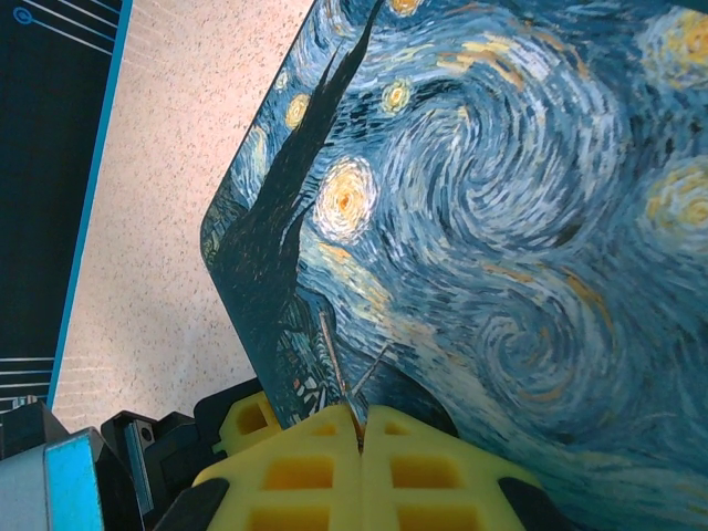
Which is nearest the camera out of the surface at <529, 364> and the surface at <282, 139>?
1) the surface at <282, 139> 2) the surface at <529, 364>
2
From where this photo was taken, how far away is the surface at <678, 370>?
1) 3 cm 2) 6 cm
2
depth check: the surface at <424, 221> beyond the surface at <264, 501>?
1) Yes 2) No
1
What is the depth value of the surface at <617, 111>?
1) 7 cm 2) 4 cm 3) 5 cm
1
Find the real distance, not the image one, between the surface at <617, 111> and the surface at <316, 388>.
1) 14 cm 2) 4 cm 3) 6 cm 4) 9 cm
4
